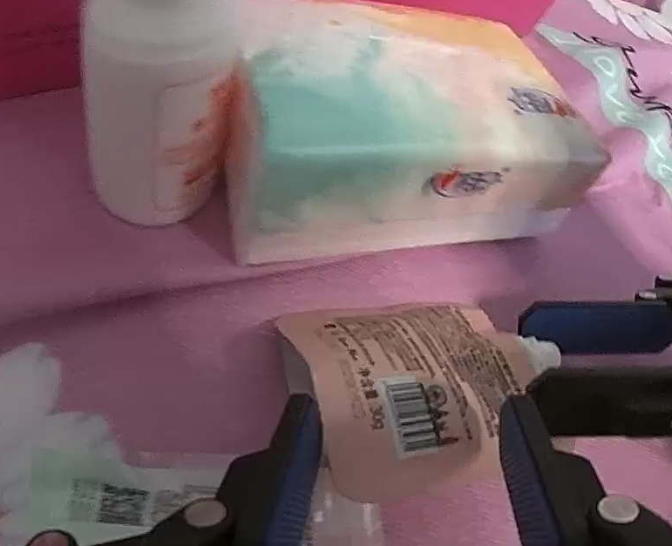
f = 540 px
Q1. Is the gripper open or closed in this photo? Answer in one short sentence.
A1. The gripper is open.

Q2. What depth would a depth sensor at the camera report for the pouch near (404, 401)?
A2. 12.3 cm

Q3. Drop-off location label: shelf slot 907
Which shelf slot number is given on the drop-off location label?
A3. Slot 907

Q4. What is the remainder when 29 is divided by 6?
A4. 5

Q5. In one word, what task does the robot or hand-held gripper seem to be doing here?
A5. Grasping

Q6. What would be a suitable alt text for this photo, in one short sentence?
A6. A pinkish spouted pouch lies on a pink floral cloth near a pastel tissue pack and a white bottle.

